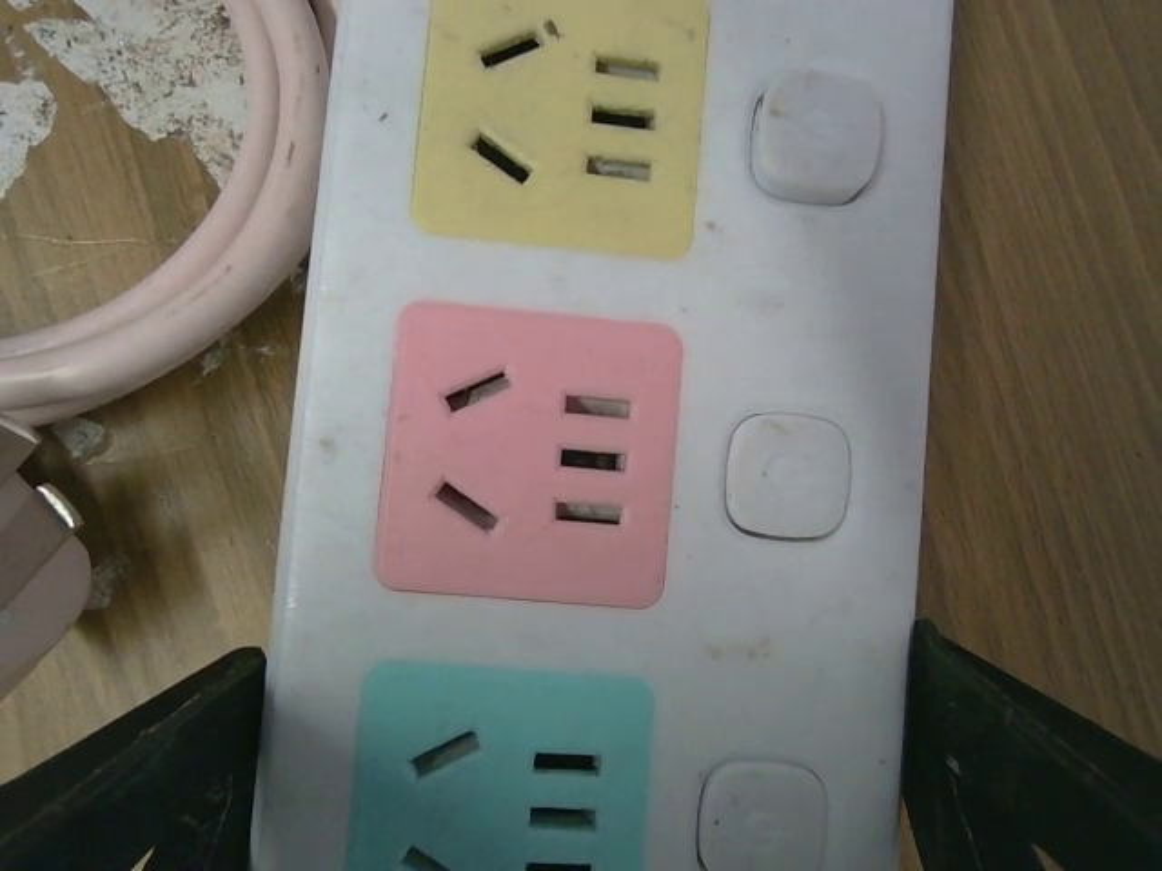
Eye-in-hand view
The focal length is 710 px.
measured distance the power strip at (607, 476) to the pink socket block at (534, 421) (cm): 1.1
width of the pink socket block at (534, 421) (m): 0.033
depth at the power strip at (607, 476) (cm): 8.3
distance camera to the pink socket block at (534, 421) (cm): 8.3
